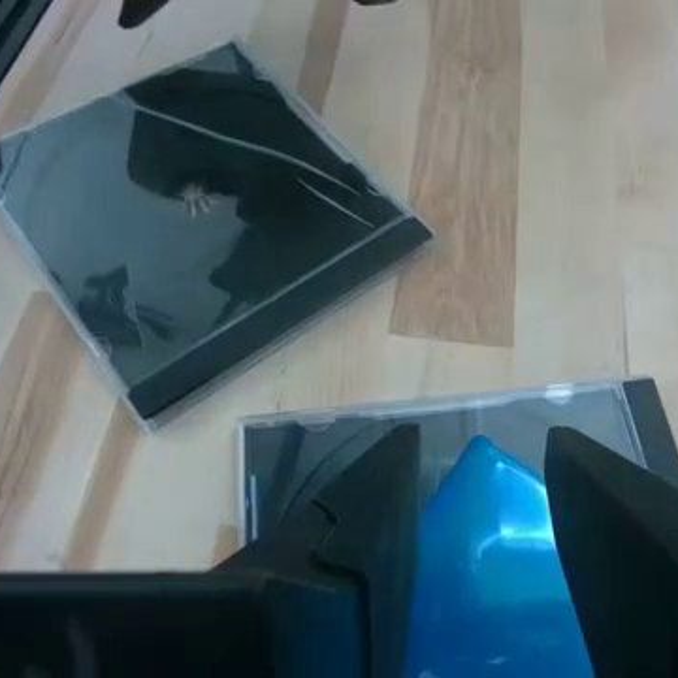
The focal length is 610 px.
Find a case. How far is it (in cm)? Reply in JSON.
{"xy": [202, 219], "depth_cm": 24.0}
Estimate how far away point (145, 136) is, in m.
0.258
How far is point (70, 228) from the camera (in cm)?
23.4
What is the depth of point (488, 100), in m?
0.289
